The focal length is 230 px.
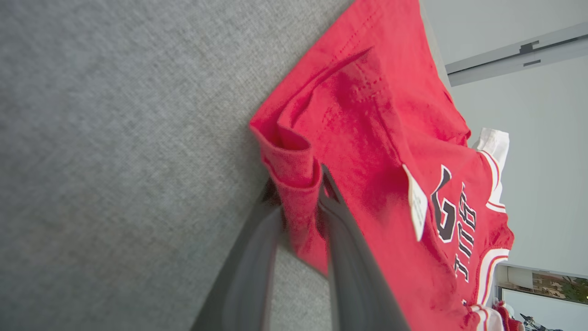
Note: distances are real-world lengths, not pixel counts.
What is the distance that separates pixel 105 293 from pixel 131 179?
0.116 feet

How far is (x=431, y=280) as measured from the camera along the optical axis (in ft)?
0.558

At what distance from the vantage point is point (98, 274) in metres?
0.062

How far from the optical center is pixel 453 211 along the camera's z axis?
217mm

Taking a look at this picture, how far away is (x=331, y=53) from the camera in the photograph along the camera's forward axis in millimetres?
112

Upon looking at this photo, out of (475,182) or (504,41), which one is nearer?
(475,182)

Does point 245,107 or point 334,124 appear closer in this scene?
point 245,107

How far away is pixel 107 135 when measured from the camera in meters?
0.063

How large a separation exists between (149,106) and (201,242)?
0.049 metres

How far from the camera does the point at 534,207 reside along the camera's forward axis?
783 mm

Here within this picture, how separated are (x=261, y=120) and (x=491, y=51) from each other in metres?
0.753

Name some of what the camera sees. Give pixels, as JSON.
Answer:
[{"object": "bunched red hem", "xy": [294, 170]}]

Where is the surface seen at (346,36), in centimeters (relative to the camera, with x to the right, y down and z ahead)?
(2.7, -6.5, 11.8)

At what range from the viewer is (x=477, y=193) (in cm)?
27.0

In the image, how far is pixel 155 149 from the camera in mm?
70

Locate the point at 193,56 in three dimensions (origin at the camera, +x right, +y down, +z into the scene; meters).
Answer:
(-0.035, -0.035, 0.076)

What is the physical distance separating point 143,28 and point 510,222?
4.156ft

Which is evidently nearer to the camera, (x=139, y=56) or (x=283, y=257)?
(x=139, y=56)
